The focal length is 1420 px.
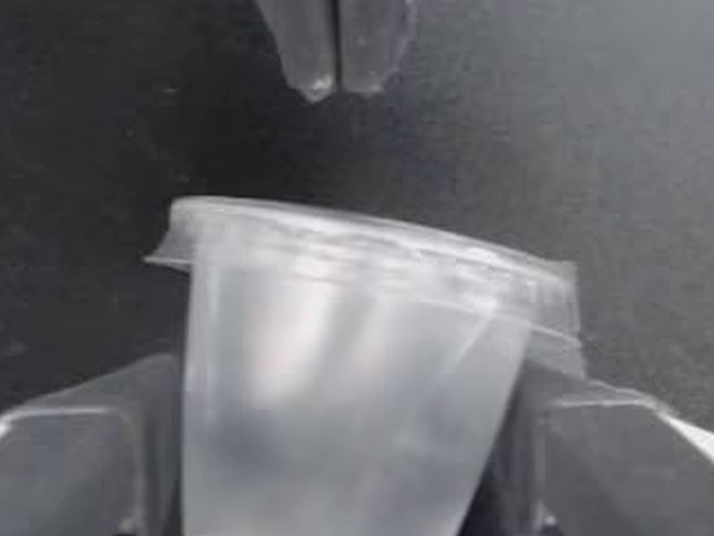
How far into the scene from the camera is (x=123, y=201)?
0.155 metres

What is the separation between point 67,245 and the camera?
0.501 ft

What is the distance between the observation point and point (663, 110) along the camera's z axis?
0.167 meters

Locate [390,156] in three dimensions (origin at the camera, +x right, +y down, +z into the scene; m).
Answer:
(0.004, -0.012, 0.160)

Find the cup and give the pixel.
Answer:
[348,396]

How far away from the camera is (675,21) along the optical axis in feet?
0.562

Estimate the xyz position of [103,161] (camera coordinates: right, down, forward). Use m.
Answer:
(-0.028, -0.012, 0.156)

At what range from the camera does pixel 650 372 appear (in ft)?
0.508

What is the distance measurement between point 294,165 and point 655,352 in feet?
0.147

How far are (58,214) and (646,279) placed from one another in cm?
6.5

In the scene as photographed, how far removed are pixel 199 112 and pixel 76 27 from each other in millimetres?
17

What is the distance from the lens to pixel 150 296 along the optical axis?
0.502ft

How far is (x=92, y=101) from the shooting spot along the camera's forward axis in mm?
158

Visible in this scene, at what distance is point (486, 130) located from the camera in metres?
0.163
